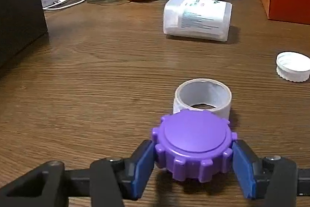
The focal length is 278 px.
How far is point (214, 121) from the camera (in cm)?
16.5
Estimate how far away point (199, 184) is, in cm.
17.2
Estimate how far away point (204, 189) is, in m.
0.17
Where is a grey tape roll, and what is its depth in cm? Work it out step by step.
Position in the image: (202, 97)
Endpoints: (174, 93), (231, 101)
Size in the image = √((231 − 174)² + (101 − 93)²) = 58 px
True size ≈ 4.4 cm
Depth = focal length × true size / size in the image = 278 × 4.4 / 58 = 21.1 cm
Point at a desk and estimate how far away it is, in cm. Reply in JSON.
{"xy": [106, 76], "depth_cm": 27.9}
